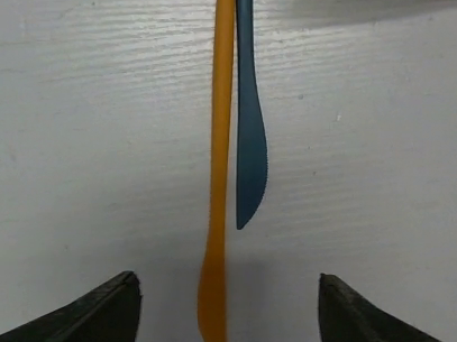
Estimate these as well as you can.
how much left or right till im lined up with the orange knife at (219,185)
left 0.6 centimetres
lateral delta fingertips to the dark blue knife at (248,129)
right 0.7 centimetres
How far back from the lens is the orange knife at (219,185)?
A: 20.3 centimetres
B: 178.0 centimetres
C: 86.3 centimetres
D: 41.8 centimetres
A
find the forward offset of the dark blue knife at (248,129) from the fingertips along the gripper's pointing direction
A: 7.9 centimetres
B: 3.0 centimetres
C: 4.9 centimetres
D: 12.8 centimetres
A
